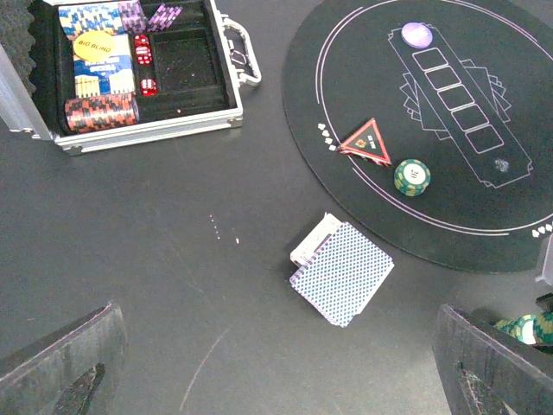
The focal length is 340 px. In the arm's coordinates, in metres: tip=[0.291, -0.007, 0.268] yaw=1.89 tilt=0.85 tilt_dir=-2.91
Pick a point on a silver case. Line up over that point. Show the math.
Silver case: pixel (22, 117)
Spot straight below the gripper: (257, 346)
Error right in the image ≈ -0.229 m
Error up in the image ≈ 0.196 m
Image right, in the arm's axes = (cos(yaw), sin(yaw)) = (cos(1.89), sin(1.89)) = (-0.314, 0.949)
Image up, in the arm's axes = (-sin(yaw), cos(yaw)) = (-0.949, -0.314)
Move = error right · image right + error up · image up = -0.229 · (-0.314, 0.949) + 0.196 · (-0.949, -0.314) = (-0.114, -0.279) m
New position = tip + move = (0.291, -0.007) + (-0.114, -0.279) = (0.177, -0.286) m
Length of the move = √((-0.114)² + (-0.279)²) = 0.301 m
Lined up before the move (within 0.02 m)? 0.301 ≥ 0.02, so no
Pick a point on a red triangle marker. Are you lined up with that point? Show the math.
Red triangle marker: pixel (365, 143)
Spot straight below the gripper: (257, 346)
Error right in the image ≈ 0.127 m
Error up in the image ≈ 0.233 m
Image right, in the arm's axes = (cos(yaw), sin(yaw)) = (cos(1.89), sin(1.89)) = (-0.314, 0.949)
Image up, in the arm's axes = (-sin(yaw), cos(yaw)) = (-0.949, -0.314)
Move = error right · image right + error up · image up = 0.127 · (-0.314, 0.949) + 0.233 · (-0.949, -0.314) = (-0.261, 0.047) m
New position = tip + move = (0.291, -0.007) + (-0.261, 0.047) = (0.030, 0.040) m
Length of the move = √((-0.261)² + 0.047²) = 0.265 m
Lined up (within 0.02 m)? 0.265 ≥ 0.02, so no
